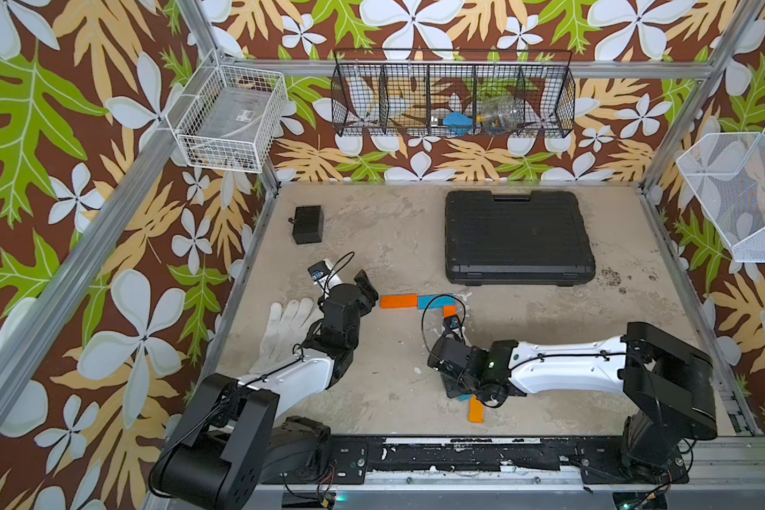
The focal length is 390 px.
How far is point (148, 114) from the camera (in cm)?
73.5
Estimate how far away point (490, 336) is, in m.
0.93
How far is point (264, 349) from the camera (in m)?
0.89
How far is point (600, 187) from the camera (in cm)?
125.7
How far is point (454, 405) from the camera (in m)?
0.82
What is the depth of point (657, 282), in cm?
101.6
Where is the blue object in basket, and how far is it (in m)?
(458, 123), 0.964 m
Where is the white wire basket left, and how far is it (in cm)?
(225, 123), 86.1 cm
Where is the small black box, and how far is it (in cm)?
(307, 221), 108.7 cm
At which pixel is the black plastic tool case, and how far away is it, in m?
(538, 237), 1.008 m
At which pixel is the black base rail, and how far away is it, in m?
(596, 462), 0.753 m
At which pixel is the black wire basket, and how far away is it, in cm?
(383, 92), 97.8 cm
